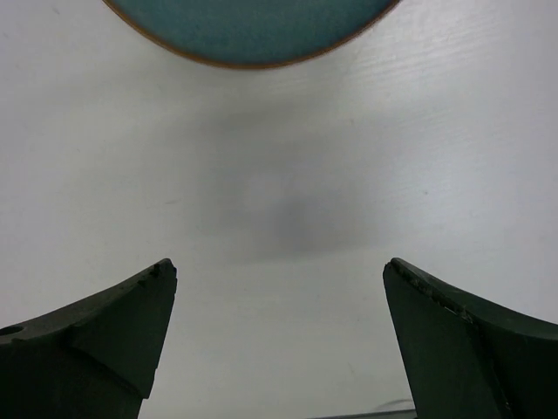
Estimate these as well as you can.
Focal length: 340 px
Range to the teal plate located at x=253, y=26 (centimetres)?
19.1
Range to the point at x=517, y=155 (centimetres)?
23.2
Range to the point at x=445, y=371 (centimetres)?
9.3
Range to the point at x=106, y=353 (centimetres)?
8.9
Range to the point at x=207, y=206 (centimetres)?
27.1
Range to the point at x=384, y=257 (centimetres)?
27.5
